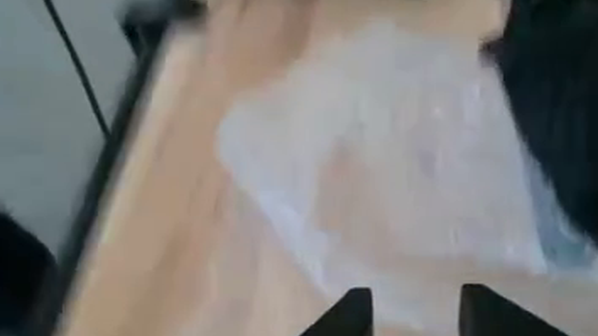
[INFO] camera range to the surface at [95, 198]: 12.9 inches
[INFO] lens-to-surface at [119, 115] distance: 14.1 inches
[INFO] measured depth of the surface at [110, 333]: 11.1 inches
